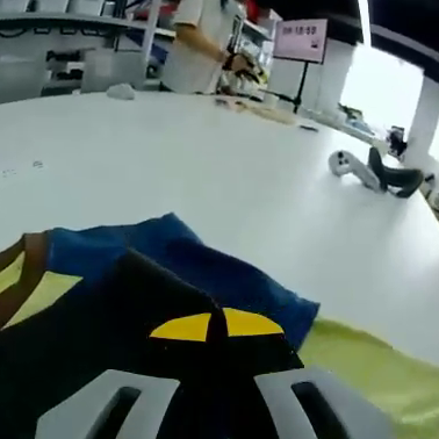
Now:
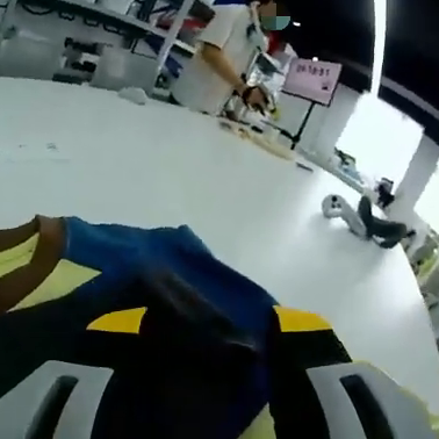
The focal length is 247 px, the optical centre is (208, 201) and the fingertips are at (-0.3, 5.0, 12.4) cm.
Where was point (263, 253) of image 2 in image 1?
[274, 223]
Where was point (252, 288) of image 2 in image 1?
[243, 268]
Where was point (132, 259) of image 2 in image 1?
[114, 259]
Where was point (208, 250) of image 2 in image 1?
[194, 235]
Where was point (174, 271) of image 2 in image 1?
[157, 263]
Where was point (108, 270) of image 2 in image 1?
[89, 274]
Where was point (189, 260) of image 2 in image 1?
[174, 249]
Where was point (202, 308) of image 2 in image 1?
[183, 299]
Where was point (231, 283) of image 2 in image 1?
[223, 266]
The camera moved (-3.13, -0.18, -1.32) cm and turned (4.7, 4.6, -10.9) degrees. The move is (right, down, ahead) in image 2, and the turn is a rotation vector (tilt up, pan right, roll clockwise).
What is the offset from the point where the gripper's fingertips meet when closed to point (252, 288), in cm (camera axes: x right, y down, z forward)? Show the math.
Match in image 1: (243, 268)
Lens distortion: small
Without the rotation = (243, 268) rotated by (-4.7, -4.6, 10.9) degrees = (208, 293)
Parallax in x = 208 - 252 = -44 px
Pixels from centre = 208 - 208 = 0 px
Depth = (focal length × move right - pixels from centre × move ahead) / parallax = (247 × (-3.13) - 0 × (-1.32)) / (-44) = (-773.11 - 0) / (-44) = -773.11 / (-44) = 17.6 cm
Right of the camera ≈ 3.3 cm
Down from the camera ≈ 6.6 cm
Offset = (right, down, depth) - fingertips = (3.3, 6.6, 17.6) - (-0.3, 5.0, 12.4) = (3.6, 1.6, 5.2) cm
Is that point where the fingertips would close? no
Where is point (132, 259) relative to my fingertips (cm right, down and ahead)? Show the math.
Match in image 1: (114, 259)
Lens distortion: too large to triangulate
Depth ≈ 16.1 cm
Right of the camera ≈ -5.2 cm
Down from the camera ≈ 4.0 cm
Offset = (right, down, depth) - fingertips = (-5.2, 4.0, 16.1) - (-0.3, 5.0, 12.4) = (-4.9, -1.0, 3.7) cm
Is that point where the fingertips would close? no
